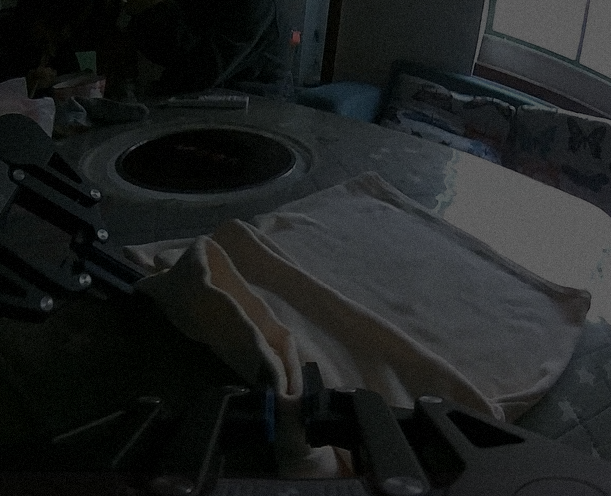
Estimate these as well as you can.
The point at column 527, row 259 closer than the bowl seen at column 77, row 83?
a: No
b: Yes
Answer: b
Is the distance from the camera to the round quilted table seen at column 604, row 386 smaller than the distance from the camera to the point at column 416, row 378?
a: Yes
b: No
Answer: b
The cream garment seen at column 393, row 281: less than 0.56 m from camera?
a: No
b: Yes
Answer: b
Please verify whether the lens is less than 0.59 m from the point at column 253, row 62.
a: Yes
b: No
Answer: b
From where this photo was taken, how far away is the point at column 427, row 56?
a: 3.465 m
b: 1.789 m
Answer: b
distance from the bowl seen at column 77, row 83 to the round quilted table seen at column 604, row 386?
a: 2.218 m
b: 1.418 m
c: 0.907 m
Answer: c
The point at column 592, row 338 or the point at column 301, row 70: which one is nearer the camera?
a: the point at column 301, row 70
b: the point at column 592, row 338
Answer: b
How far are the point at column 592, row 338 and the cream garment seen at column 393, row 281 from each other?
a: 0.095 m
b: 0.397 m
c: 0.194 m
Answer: c
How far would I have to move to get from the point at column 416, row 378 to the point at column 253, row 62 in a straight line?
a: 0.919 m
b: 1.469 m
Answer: a
